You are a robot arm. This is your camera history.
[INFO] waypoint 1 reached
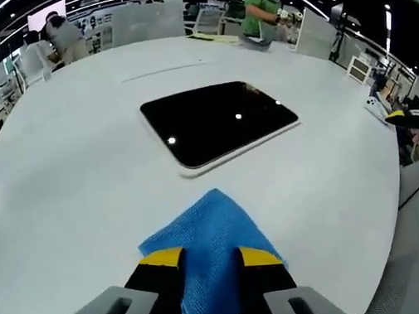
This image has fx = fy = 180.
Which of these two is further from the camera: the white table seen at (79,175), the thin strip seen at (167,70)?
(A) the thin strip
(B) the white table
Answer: (A) the thin strip
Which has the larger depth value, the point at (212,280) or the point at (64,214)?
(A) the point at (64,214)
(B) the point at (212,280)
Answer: (A) the point at (64,214)
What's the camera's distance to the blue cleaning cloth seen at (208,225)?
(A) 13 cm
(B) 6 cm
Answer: (A) 13 cm
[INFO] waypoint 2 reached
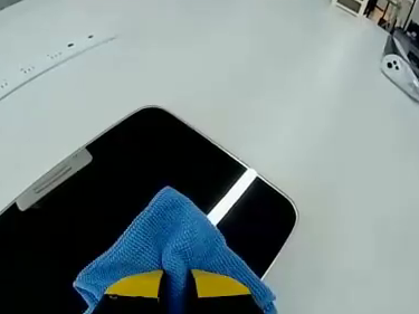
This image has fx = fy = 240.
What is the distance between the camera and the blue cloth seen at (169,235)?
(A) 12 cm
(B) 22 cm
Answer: (A) 12 cm
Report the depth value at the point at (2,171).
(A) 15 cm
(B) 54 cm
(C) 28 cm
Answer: (A) 15 cm
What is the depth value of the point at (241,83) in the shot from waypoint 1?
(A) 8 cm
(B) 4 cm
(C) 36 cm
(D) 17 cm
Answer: (C) 36 cm
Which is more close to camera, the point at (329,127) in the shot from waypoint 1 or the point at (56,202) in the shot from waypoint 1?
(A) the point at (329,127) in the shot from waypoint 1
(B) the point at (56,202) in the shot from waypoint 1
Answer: (B) the point at (56,202) in the shot from waypoint 1
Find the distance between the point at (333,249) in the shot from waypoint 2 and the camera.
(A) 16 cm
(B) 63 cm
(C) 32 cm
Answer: (A) 16 cm
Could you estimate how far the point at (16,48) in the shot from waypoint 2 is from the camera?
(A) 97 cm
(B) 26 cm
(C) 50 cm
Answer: (B) 26 cm
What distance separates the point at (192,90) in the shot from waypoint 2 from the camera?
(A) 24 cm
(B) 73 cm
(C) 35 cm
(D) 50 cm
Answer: (A) 24 cm
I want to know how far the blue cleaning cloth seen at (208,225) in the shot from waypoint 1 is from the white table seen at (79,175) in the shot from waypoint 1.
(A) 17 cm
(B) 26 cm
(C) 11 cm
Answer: (A) 17 cm
